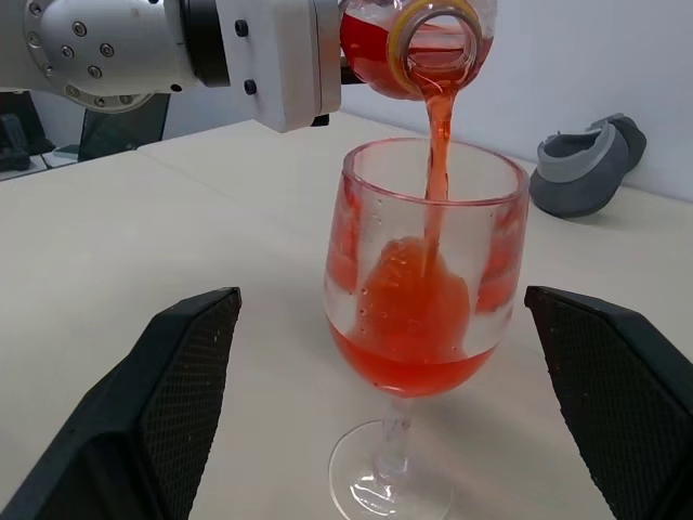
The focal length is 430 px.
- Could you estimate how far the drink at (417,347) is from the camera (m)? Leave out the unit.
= 0.146
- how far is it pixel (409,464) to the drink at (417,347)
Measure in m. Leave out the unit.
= 0.124
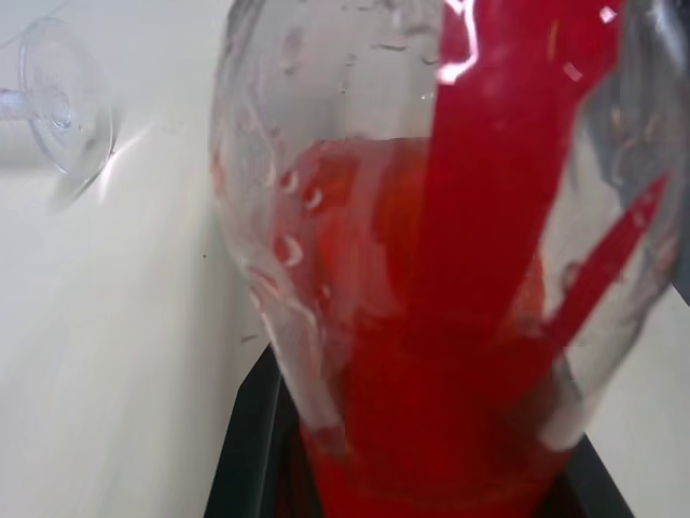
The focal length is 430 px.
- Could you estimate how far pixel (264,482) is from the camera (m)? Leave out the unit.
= 0.057
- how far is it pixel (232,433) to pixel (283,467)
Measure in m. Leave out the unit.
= 0.009
